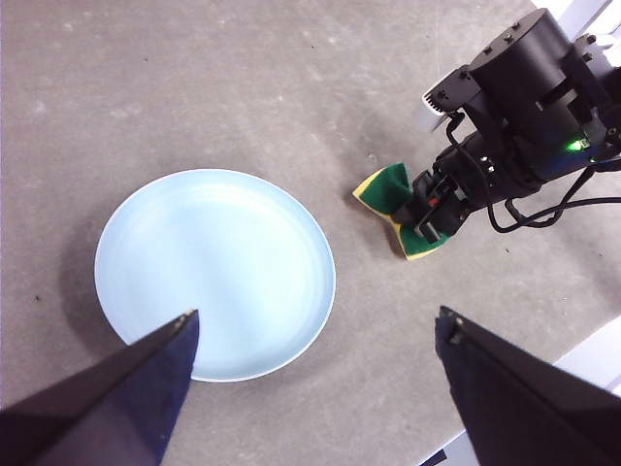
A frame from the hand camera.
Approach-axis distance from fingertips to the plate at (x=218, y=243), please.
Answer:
Estimated 266 mm.
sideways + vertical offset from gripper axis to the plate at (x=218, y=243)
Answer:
The gripper should go 93 mm to the left and 80 mm down.
